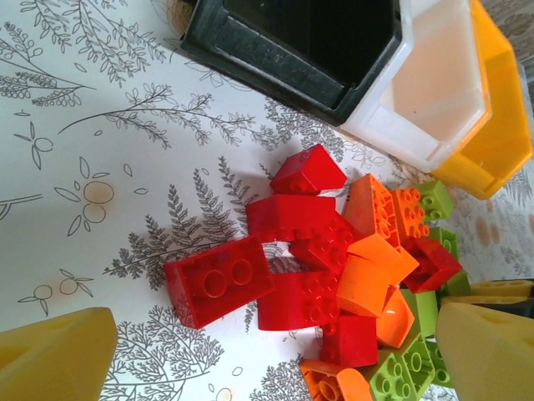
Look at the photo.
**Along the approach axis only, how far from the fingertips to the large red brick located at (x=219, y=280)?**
5.6 centimetres

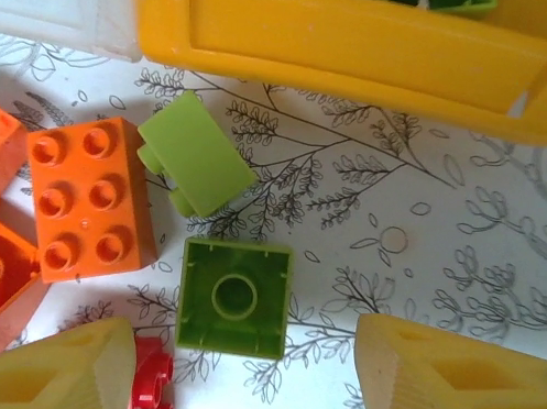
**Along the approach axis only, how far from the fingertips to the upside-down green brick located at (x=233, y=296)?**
3.3 centimetres

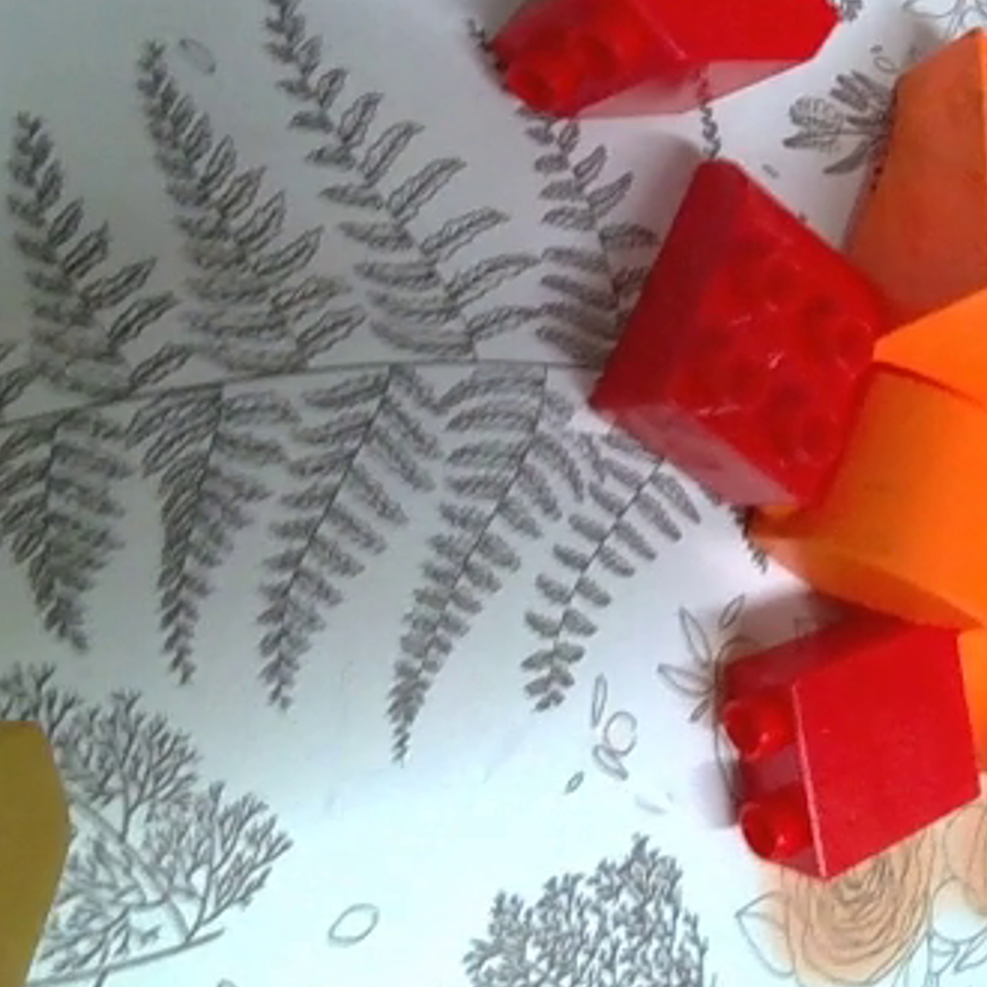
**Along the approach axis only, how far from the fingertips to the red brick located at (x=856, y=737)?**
6.5 centimetres

